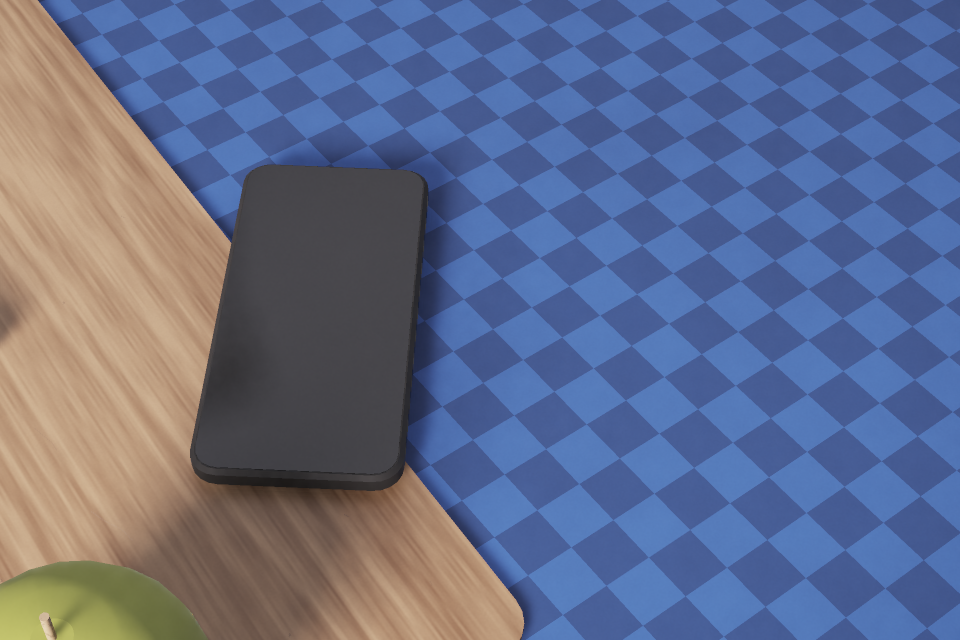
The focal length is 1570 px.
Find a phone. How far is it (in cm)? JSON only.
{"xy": [315, 331], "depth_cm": 54.4}
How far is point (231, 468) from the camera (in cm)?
50.6
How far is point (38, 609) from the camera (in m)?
0.402
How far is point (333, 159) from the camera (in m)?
0.616
